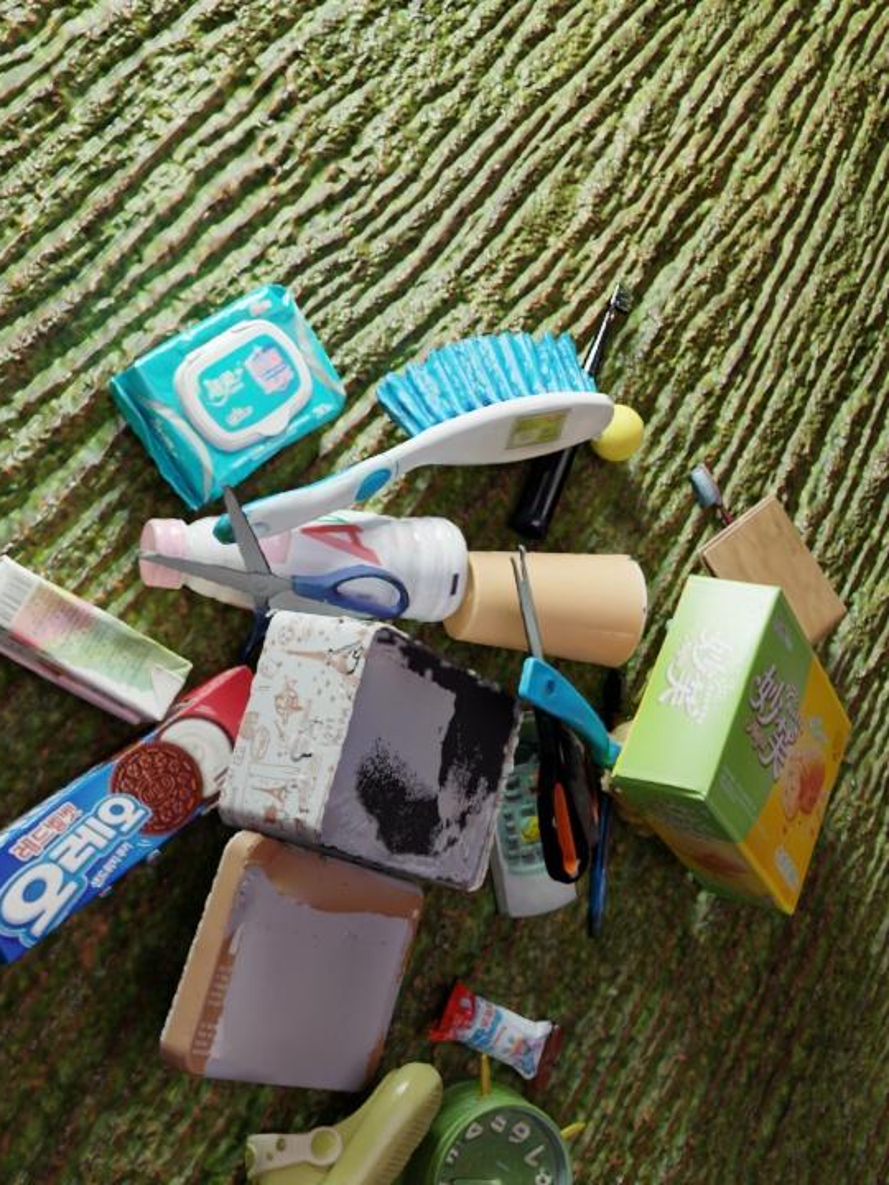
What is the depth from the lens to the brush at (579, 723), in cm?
97.7
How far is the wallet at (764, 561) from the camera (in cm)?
114.1
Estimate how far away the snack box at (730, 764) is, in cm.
103.6
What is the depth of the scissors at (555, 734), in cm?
96.8
